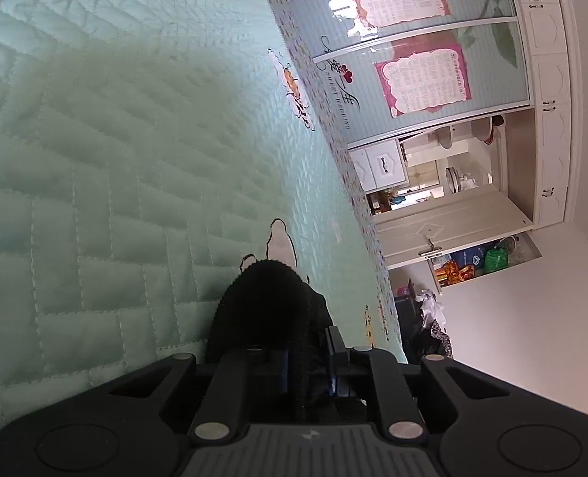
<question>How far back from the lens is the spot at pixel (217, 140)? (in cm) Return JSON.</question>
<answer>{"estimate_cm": 17.0}</answer>
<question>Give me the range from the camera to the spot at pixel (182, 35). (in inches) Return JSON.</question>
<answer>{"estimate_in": 6.1}</answer>
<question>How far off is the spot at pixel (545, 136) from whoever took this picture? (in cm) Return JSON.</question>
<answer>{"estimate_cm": 210.8}</answer>
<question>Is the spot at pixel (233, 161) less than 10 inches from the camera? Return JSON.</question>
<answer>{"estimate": true}</answer>
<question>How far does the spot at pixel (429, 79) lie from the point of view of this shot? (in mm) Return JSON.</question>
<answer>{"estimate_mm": 2010}</answer>
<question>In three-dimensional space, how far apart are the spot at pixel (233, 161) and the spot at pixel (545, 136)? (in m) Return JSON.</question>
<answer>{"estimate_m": 3.016}</answer>
